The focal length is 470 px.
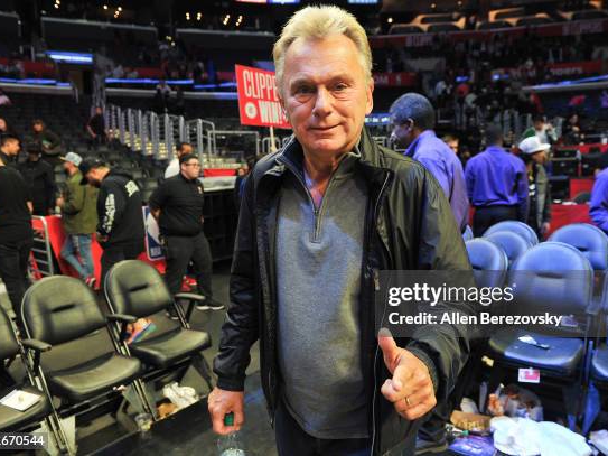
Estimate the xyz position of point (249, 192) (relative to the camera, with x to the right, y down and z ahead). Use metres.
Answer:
(-0.14, -0.09, 1.20)

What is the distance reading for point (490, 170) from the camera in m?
4.39

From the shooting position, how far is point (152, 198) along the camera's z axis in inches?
190

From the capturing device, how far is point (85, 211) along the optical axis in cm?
522

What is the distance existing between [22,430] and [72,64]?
26.6 meters

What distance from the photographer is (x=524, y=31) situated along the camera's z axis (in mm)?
23274

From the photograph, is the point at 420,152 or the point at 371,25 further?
the point at 371,25

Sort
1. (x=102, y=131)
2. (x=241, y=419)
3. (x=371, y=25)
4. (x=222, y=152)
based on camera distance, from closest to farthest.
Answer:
(x=241, y=419) → (x=222, y=152) → (x=102, y=131) → (x=371, y=25)

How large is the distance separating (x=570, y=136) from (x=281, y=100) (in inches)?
556

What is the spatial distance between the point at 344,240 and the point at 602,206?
3.58 m

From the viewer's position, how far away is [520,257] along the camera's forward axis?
2929 mm

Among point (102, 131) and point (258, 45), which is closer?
point (102, 131)

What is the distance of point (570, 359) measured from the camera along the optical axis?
2384 mm

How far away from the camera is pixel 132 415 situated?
3.05 meters

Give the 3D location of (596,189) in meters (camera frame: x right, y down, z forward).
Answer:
(2.37, -0.31, 3.73)

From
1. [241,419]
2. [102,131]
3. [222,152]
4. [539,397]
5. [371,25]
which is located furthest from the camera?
[371,25]

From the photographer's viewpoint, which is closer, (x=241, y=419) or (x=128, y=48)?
(x=241, y=419)

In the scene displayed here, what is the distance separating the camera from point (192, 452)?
7.57 feet

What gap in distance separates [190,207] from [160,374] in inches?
81.2

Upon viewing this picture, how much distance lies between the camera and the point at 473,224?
16.5 feet

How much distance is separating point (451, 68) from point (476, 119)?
5.77 meters

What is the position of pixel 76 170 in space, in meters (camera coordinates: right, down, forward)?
(-2.51, -0.63, 5.19)

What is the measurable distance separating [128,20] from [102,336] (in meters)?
27.9
